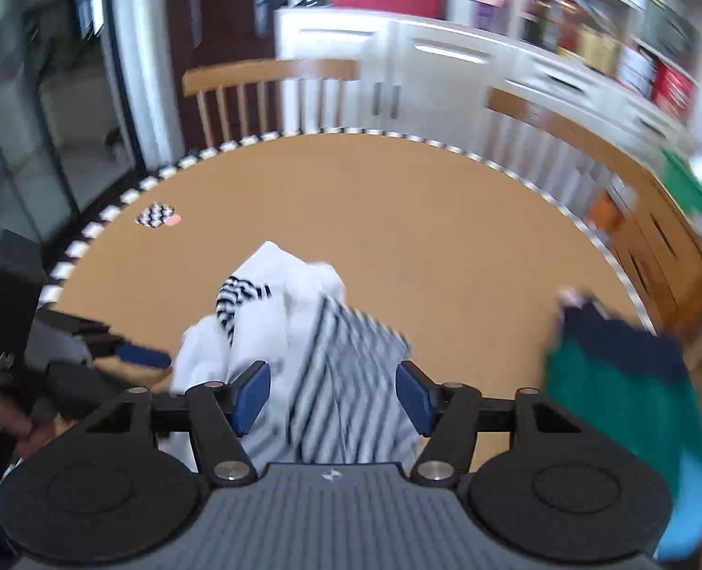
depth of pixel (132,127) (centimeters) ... 189.9
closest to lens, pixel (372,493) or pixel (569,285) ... pixel (372,493)
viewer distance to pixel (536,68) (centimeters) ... 100.8
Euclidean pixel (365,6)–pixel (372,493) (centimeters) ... 151.4
